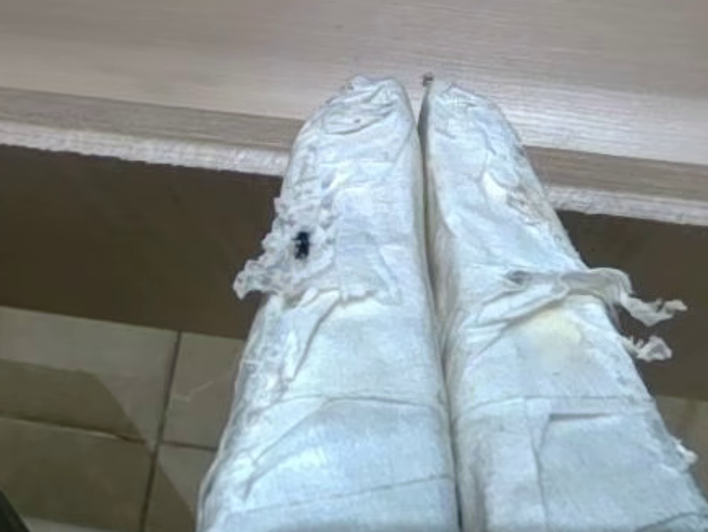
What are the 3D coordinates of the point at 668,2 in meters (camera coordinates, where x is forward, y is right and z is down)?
(0.442, 0.134, -0.112)

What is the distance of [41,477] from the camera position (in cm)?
63.8

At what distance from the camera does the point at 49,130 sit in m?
0.224

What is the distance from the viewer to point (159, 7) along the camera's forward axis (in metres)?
0.452

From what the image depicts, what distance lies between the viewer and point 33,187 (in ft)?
0.819

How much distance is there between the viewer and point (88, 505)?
2.080 ft

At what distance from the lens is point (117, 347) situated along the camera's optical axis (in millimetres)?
652

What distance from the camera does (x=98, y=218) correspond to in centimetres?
27.0

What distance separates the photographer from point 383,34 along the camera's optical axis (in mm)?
445

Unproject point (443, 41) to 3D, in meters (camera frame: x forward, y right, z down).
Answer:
(0.443, 0.038, -0.096)

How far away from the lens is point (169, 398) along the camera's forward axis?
2.108ft

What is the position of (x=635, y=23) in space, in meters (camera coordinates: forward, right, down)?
(0.441, 0.119, -0.103)
